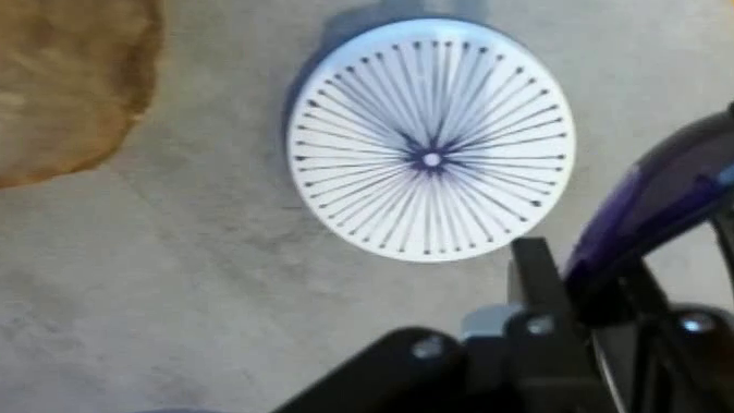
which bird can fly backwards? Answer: hummingbird
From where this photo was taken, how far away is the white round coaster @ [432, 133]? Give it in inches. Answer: I'd estimate 11.0 in.
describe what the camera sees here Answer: A black gripper reaches in at the lower right over a grey surface with a round white disc patterned in dark blue lines, and part of a brown object shows at the top left.
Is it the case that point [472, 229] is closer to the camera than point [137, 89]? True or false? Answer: false
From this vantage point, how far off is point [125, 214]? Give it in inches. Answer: It's roughly 12.7 in from the lens.
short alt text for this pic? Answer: Gripper over a grey surface
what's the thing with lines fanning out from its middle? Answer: a coaster or small plate
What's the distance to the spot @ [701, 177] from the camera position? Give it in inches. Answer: Maybe 5.0 in.
